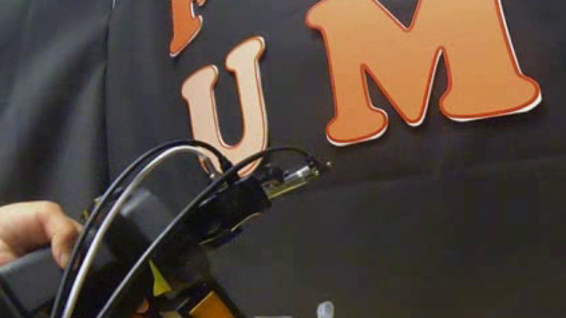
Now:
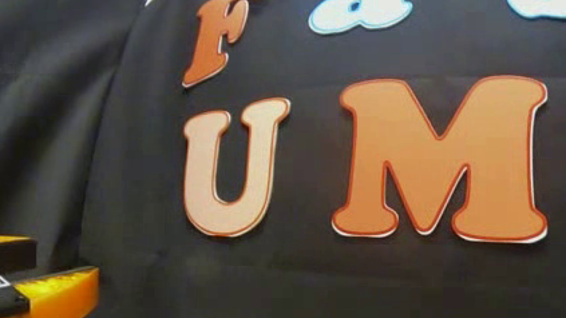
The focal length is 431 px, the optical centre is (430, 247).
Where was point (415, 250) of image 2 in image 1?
[413, 145]
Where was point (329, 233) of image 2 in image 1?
[327, 146]
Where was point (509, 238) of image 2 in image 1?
[503, 110]
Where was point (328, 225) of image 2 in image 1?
[324, 139]
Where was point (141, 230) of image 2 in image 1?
[166, 194]
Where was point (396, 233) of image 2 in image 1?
[389, 130]
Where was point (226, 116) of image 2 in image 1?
[213, 69]
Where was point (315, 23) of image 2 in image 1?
out of view
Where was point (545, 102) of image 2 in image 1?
out of view
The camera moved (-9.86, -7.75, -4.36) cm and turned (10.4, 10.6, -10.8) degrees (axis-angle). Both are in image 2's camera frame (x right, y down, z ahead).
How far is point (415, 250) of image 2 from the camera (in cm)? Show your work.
Match in image 1: (413, 145)
Lens distortion: too large to triangulate
Depth by eye ≈ 69.9 cm
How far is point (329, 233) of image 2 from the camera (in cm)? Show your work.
Match in image 1: (327, 146)
Lens distortion: too large to triangulate
Depth by eye ≈ 72.9 cm
